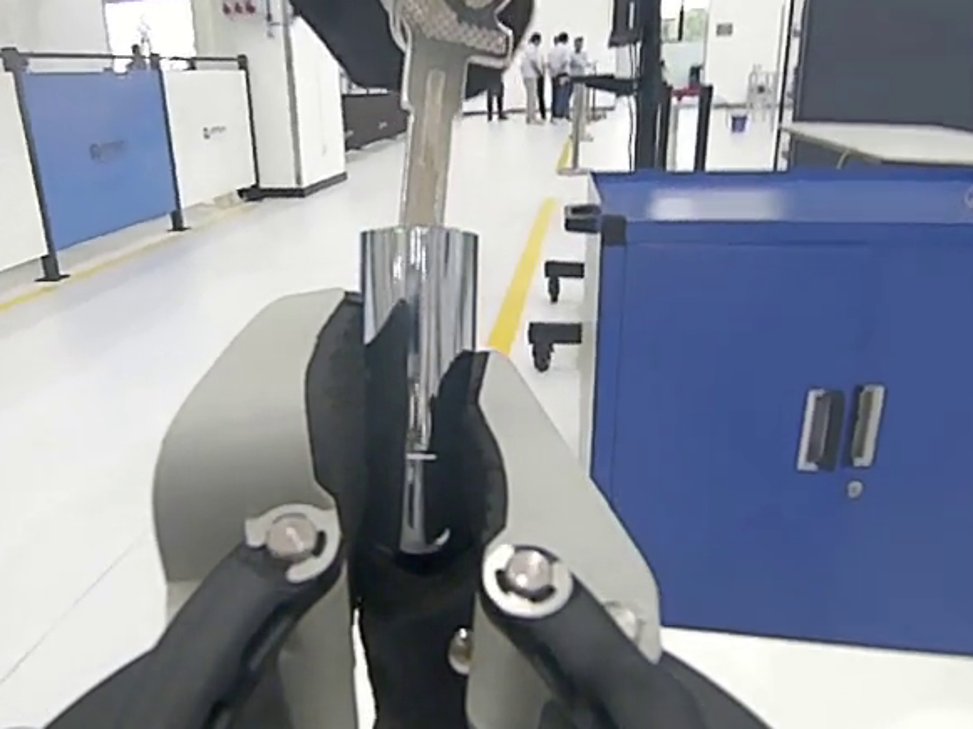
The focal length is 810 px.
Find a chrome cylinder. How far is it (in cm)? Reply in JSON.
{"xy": [419, 274], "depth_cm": 11.9}
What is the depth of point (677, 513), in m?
1.116
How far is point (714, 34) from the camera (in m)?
6.241
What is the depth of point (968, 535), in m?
1.032
